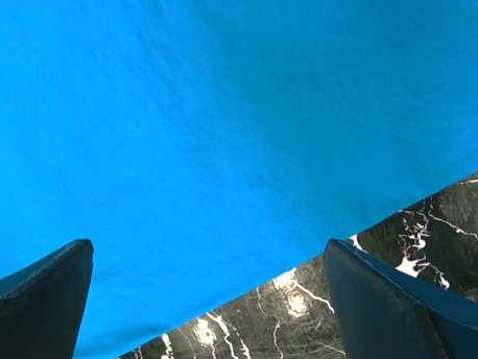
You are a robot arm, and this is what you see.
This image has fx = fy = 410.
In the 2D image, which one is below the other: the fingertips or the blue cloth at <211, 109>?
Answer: the fingertips
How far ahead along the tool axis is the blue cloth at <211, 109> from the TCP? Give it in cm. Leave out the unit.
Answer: 12.0
